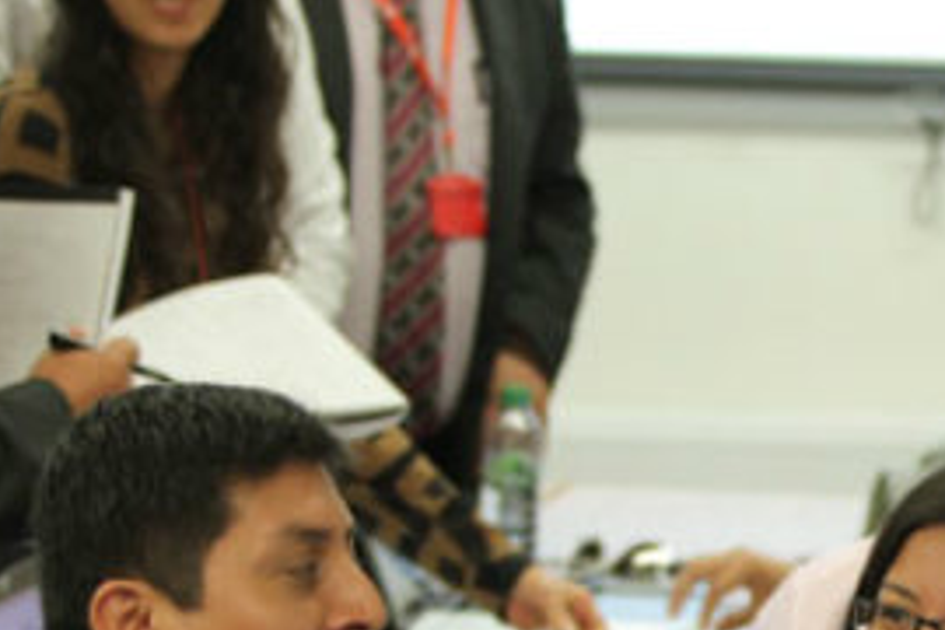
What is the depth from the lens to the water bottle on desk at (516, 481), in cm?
781.1
